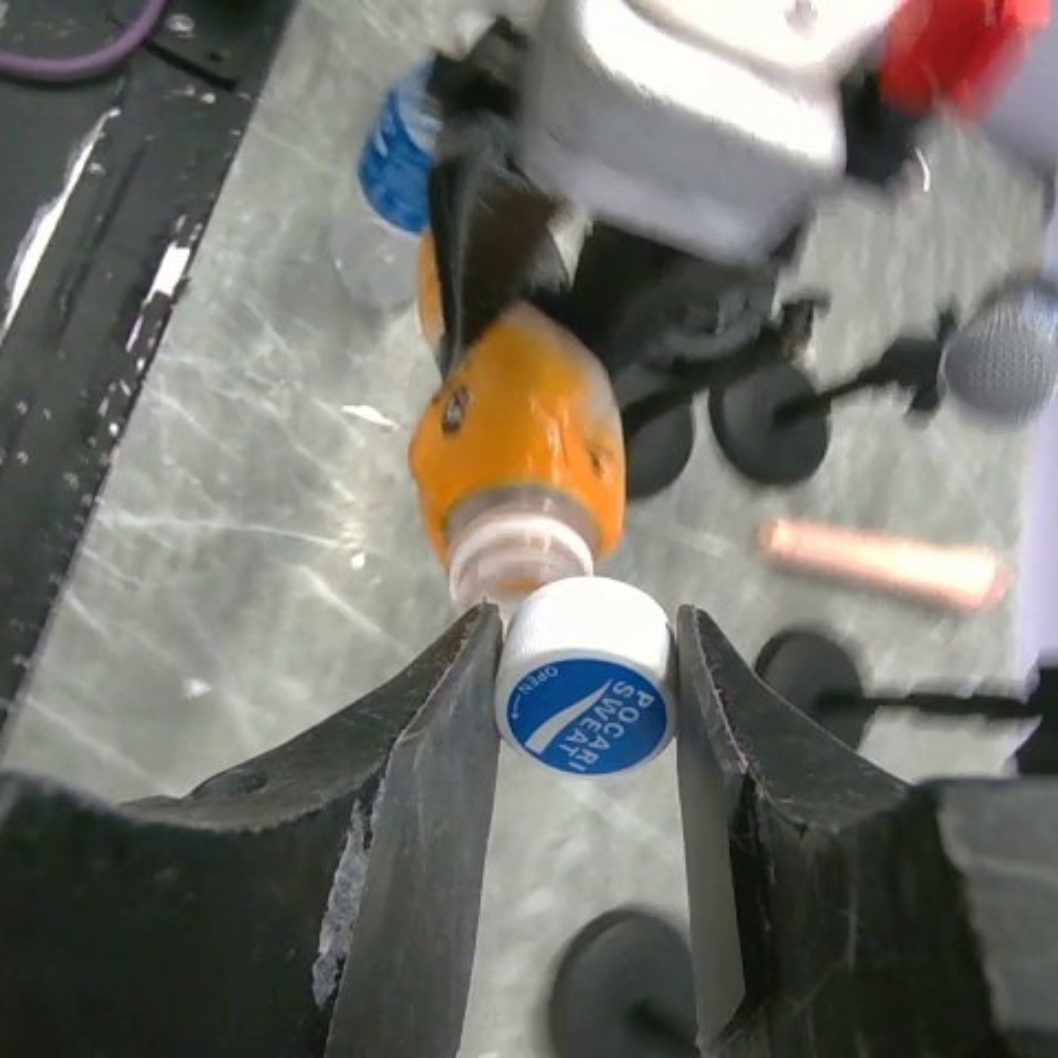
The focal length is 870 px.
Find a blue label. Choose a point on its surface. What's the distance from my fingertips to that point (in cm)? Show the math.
Where the fingertips would meet: at (586, 632), depth ≈ 14.9 cm
Blue label: at (589, 717), depth ≈ 13.6 cm
Ahead = object depth - fingertip depth = 13.6 - 14.9 = -1.3 cm
Right of the fingertips ≈ 0.1 cm
Down from the fingertips ≈ 1.2 cm
Straight-line distance = √(ahead² + right² + down²) = √((-1.3)² + 0.1² + 1.2²) = 1.8 cm
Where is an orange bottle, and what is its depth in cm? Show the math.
Position in the image: (516, 446)
Opposite edges: (419, 496), (619, 415)
Size in the image = √((619 - 419)² + (496 - 415)²) = 216 px
Physical size ≈ 5.2 cm
Distance = focal length · physical size / size in the image = 870 · 5.2 / 216 = 20.9 cm
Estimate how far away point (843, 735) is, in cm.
63.5
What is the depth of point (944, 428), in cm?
77.0
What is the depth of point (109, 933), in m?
0.044
